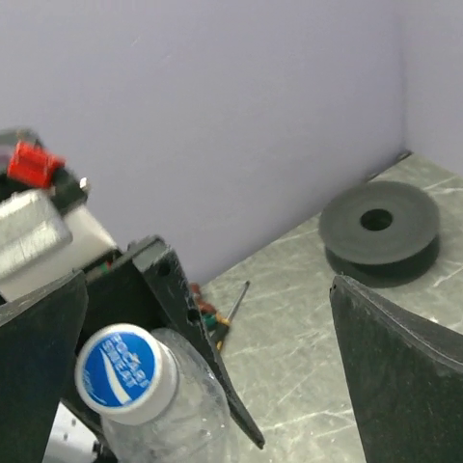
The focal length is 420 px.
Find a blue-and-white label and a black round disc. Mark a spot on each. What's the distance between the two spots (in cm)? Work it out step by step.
Blue-and-white label: pixel (120, 364), depth ≈ 13.8 cm
Black round disc: pixel (378, 227), depth ≈ 73.1 cm
Gap across the image ≈ 31.1 cm
Depth gap = 73.1 − 13.8 = 59.3 cm
Total distance = √(gap across the image² + depth gap²) = √(31.1² + 59.3²) = 67.0 cm
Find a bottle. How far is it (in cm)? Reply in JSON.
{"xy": [148, 385], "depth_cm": 13.6}
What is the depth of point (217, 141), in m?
0.729
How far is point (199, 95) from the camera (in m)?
0.674
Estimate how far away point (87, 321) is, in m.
0.218
